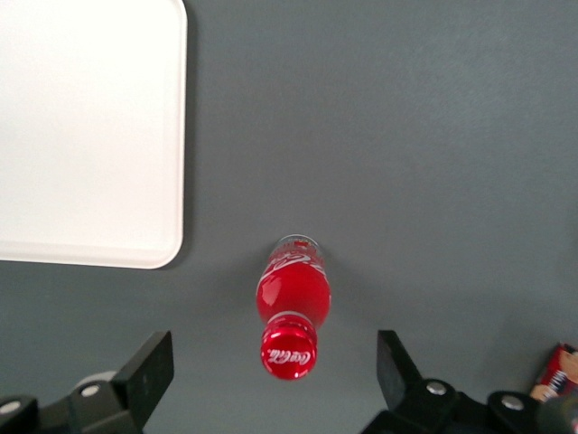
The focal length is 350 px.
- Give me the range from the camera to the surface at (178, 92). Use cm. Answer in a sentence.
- The z-distance from the camera to the surface at (178, 92) is 32.7 cm.
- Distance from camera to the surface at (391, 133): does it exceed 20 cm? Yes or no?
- yes
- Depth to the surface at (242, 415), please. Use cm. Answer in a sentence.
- From the lens, the surface at (242, 415) is about 36.9 cm away.
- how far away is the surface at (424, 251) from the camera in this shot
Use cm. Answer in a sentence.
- From the look of it, the surface at (424, 251) is 34.8 cm from the camera.
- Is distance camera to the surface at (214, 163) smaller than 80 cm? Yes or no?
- yes
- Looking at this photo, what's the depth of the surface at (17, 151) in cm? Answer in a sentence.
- From where the picture was taken, the surface at (17, 151) is about 33.4 cm away.
